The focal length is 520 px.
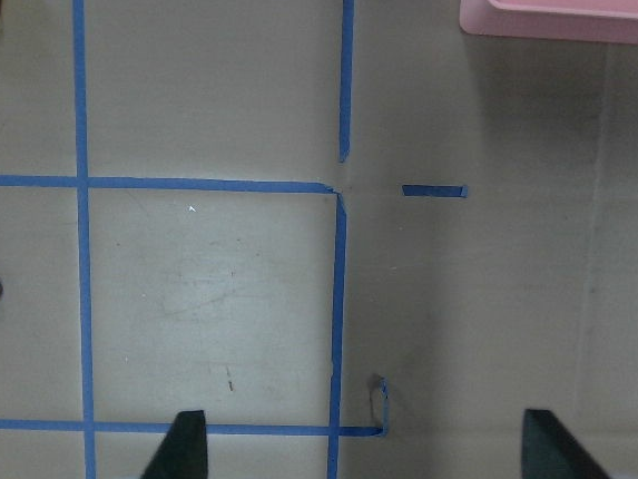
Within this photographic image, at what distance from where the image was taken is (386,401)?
51.0 centimetres

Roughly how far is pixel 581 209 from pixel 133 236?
424 mm

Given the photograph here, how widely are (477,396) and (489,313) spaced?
0.08m

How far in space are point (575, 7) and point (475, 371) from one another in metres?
0.35

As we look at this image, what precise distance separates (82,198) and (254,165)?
6.40 inches

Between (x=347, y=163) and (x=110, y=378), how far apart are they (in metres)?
0.31

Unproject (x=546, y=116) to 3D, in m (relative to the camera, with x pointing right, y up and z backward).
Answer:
(0.210, 0.114, -0.472)

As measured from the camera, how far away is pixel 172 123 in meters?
0.47

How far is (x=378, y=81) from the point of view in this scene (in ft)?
1.54

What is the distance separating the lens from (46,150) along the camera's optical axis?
47.8 centimetres

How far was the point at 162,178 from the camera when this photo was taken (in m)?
0.48

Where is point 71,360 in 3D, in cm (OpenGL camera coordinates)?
(-23.9, -11.7, -50.5)

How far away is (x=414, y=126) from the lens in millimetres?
474

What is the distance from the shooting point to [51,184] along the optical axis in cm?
48.2

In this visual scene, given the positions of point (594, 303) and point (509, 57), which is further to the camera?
point (594, 303)

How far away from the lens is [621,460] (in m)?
0.52

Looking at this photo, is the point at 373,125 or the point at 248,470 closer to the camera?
the point at 373,125

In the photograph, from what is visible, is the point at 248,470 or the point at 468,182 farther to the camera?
the point at 248,470

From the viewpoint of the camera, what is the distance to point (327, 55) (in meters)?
0.47

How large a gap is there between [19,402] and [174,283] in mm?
195

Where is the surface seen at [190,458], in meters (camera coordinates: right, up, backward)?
(-0.032, -0.055, -0.131)
